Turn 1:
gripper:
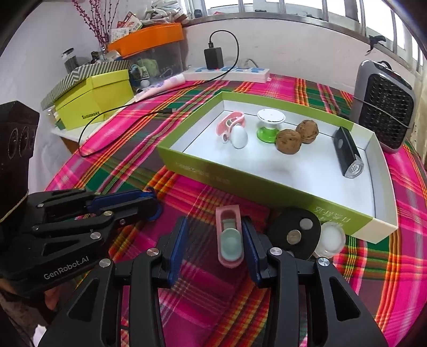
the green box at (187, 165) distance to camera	0.151 m
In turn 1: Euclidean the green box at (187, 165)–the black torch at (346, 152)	0.175 m
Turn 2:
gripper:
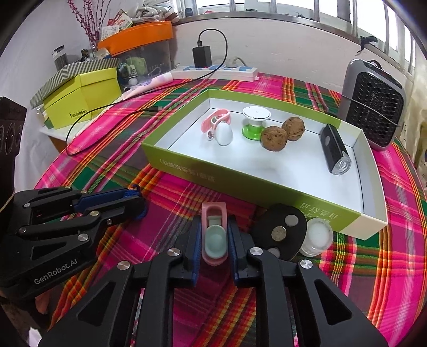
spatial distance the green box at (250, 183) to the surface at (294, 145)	0.105 m
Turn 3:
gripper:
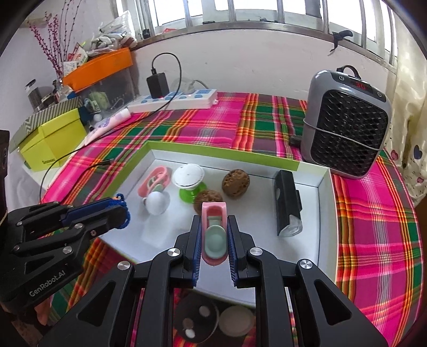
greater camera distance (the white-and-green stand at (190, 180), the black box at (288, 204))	the white-and-green stand
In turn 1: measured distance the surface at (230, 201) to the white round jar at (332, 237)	0.093 m
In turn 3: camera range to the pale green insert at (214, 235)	0.102 m
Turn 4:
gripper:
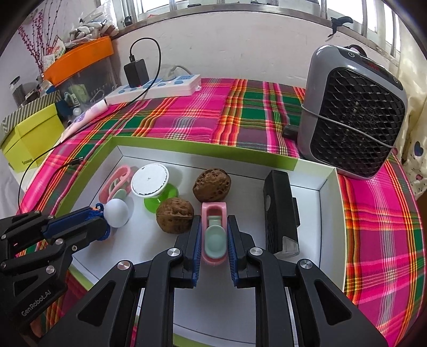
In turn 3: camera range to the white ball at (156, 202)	0.165 m
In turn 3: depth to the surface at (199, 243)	0.090 m
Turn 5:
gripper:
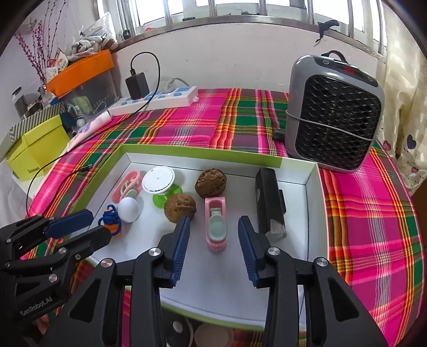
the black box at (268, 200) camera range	0.128 m
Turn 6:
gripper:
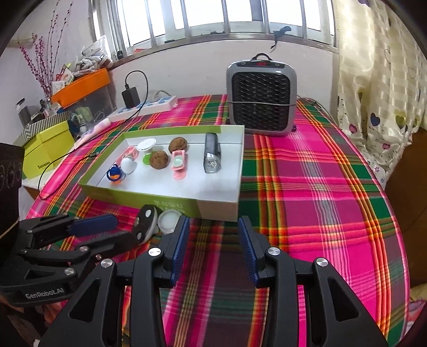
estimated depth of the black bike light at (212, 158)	0.207 m
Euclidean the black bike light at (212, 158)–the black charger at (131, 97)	0.419 m
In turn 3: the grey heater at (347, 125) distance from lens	0.130 m
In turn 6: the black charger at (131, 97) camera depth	0.435 m
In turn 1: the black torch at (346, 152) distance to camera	0.137 m
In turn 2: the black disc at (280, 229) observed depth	0.096 m
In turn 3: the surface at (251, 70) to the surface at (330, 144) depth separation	0.248 m
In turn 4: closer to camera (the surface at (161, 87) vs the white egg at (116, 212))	the white egg at (116, 212)
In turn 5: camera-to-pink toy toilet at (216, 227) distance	0.124 m
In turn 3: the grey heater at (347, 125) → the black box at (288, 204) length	0.116 m
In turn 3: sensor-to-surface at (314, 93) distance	0.139 m
